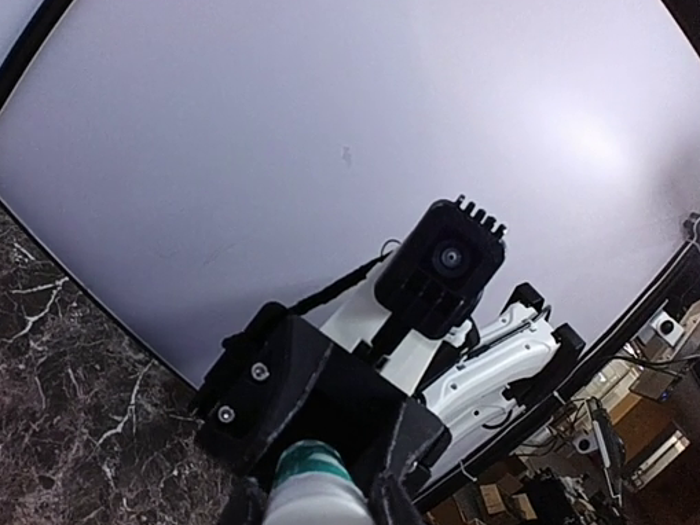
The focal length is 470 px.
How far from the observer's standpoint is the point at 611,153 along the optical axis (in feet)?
2.06

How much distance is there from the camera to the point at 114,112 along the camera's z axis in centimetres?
61.3

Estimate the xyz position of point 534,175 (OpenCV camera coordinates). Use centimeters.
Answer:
(26.7, -12.3, 63.9)

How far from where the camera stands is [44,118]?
612 millimetres

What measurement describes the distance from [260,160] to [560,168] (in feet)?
1.42

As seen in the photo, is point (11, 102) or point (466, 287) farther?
point (11, 102)

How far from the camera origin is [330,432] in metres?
0.18

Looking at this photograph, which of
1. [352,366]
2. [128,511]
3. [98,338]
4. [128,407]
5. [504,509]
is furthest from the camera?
[504,509]

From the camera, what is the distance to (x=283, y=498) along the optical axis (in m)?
0.08

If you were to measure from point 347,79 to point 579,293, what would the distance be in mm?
476

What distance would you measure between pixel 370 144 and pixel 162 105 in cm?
30.2

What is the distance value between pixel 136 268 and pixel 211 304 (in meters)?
0.13

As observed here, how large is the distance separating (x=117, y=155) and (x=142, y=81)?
0.12 metres

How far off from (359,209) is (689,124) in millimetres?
564

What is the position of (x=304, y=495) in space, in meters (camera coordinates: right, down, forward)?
(-0.008, 0.042, 0.079)

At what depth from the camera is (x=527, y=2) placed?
571mm

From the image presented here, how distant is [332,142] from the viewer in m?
0.63

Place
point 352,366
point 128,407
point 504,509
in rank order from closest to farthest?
point 352,366, point 128,407, point 504,509

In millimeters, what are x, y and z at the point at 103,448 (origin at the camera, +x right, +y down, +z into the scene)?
(-263, 207, 438)

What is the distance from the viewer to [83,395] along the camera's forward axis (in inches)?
18.49

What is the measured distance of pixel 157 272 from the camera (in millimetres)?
674

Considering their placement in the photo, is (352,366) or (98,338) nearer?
(352,366)
